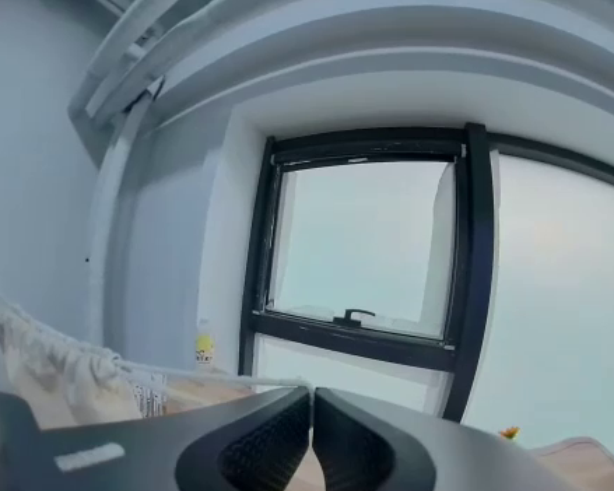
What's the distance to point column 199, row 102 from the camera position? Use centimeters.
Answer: roughly 98.7 centimeters
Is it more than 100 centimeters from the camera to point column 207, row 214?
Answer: no
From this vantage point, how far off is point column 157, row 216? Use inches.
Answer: roughly 36.8 inches
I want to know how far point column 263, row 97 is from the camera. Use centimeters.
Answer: roughly 75.6 centimeters
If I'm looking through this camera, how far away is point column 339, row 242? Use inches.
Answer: roughly 35.2 inches
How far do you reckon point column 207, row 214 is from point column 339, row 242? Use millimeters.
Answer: roughly 529 millimeters
